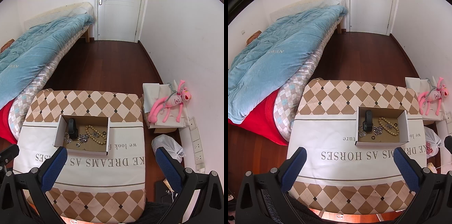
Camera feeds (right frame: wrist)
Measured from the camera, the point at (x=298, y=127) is 41 cm away.
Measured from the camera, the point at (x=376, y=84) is 48 cm away.
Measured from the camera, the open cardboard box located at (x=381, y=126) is 38 cm away.
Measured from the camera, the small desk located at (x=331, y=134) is 39 cm away.
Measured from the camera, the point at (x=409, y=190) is 26 cm away.
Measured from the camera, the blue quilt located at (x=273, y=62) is 39 cm away.
